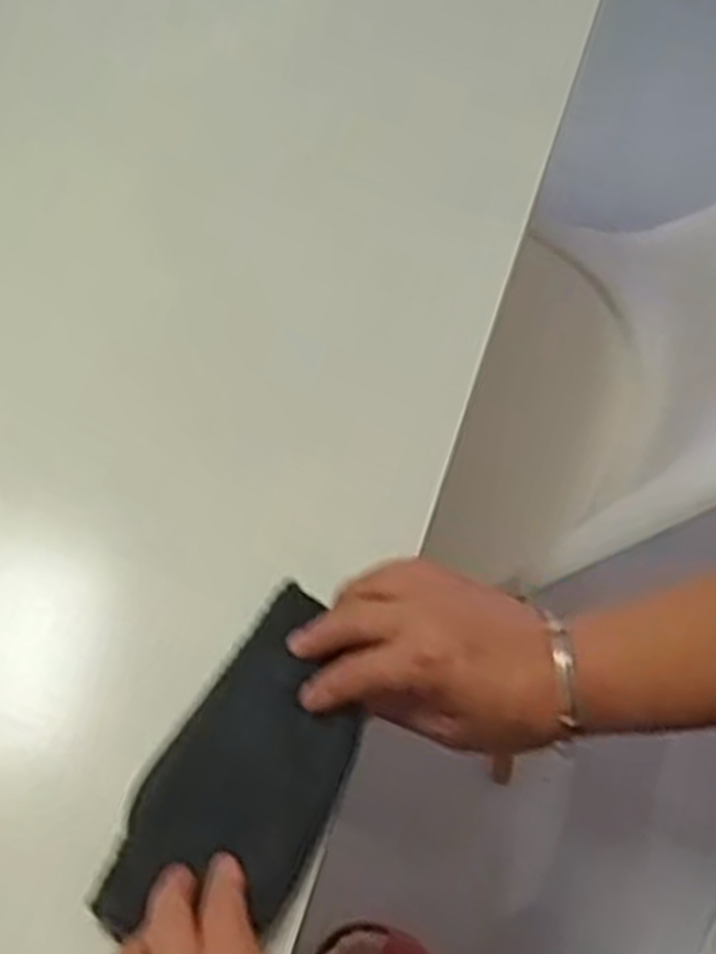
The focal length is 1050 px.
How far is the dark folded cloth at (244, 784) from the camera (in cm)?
52.6
